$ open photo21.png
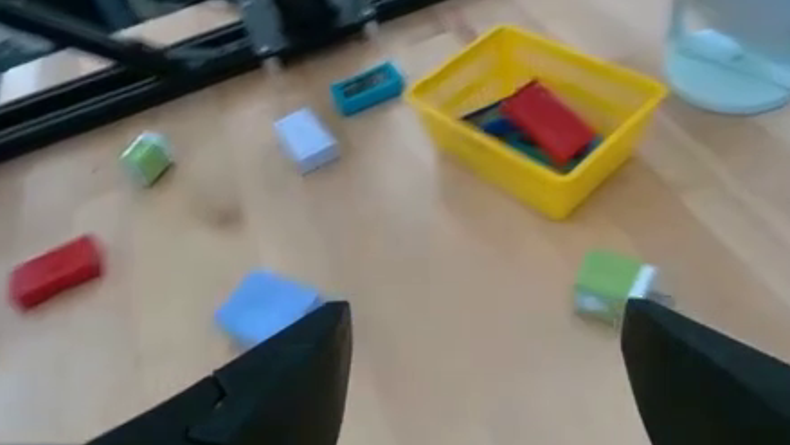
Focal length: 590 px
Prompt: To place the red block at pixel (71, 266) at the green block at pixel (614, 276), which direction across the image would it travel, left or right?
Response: right

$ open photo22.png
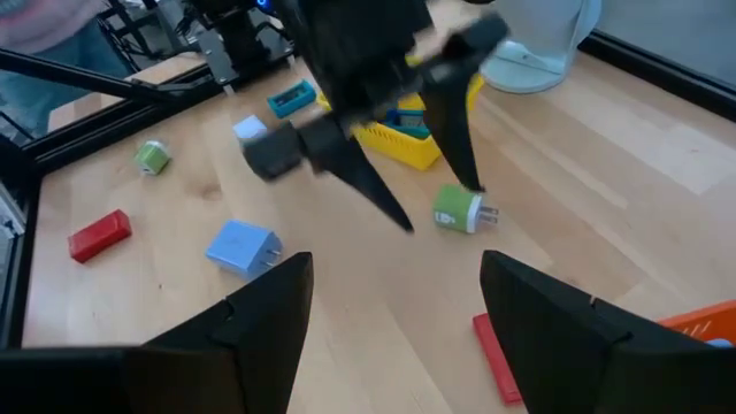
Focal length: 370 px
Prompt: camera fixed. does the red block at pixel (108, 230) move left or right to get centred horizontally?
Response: right

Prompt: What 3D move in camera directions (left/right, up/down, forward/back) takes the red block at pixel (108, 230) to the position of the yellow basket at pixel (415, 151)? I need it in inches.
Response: right by 13.5 inches, up by 3.3 inches and back by 1.8 inches

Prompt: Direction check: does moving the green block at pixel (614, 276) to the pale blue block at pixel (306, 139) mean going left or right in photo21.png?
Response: left

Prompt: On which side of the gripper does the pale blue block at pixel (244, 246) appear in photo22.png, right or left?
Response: left

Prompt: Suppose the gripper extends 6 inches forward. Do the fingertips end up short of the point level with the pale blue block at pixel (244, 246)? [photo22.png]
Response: yes

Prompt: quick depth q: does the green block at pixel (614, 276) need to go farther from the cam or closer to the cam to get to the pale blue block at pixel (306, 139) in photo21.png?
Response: farther

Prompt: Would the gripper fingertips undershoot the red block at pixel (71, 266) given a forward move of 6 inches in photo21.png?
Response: yes

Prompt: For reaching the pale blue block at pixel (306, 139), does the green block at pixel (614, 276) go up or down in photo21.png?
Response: up

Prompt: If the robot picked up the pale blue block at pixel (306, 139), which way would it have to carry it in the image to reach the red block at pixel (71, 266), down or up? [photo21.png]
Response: down

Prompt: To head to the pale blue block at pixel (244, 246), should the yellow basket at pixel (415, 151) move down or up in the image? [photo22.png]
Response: down

